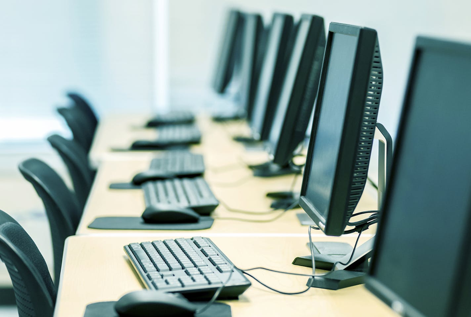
Q1. Which one is farther, camera-wise: the computer monitor stand at pixel (343, 249) or the black computer monitor at pixel (342, 127)?
A1. computer monitor stand

Q2. Depth estimate for the black keyboard at pixel (186, 268), please. In meters, please.
A2. 1.27

Q3. At what distance from the camera does pixel (356, 263) appear? In meters, please.
A3. 1.32

